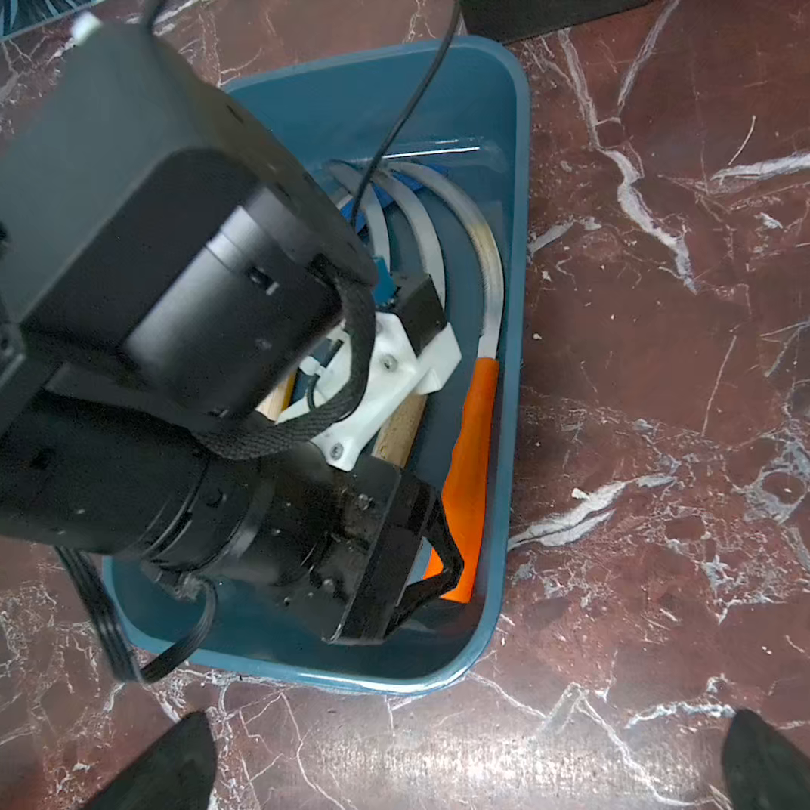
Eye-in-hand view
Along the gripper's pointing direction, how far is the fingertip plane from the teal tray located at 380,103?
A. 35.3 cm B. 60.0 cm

A.

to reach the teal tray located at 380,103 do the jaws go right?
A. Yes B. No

B.

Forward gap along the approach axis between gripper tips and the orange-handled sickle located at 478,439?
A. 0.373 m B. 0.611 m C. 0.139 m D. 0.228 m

D.

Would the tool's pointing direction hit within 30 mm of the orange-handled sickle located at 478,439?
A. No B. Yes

A.

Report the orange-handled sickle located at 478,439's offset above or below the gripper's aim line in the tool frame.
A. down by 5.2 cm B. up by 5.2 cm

A.

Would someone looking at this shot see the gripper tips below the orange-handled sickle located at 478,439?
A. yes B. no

A.

